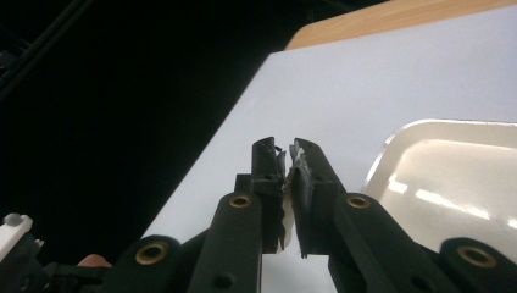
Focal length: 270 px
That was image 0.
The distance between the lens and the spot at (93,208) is 70.8 cm.
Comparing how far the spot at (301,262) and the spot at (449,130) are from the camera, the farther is the spot at (301,262).
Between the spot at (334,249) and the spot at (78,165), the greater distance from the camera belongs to the spot at (78,165).
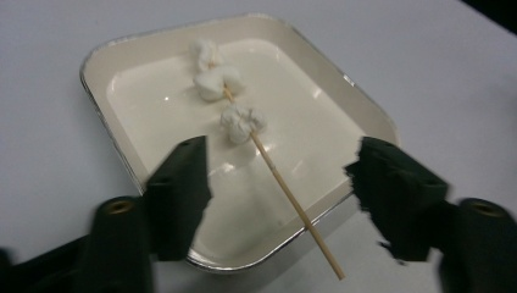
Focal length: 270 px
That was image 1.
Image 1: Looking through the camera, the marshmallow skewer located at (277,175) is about 14.5 cm away.
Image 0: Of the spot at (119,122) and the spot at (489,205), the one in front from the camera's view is the spot at (489,205).
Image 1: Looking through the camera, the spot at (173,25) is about 20.9 cm away.
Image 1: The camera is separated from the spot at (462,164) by 18.9 cm.
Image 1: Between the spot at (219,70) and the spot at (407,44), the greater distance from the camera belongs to the spot at (407,44).
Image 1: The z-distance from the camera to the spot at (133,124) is 14.9 cm.
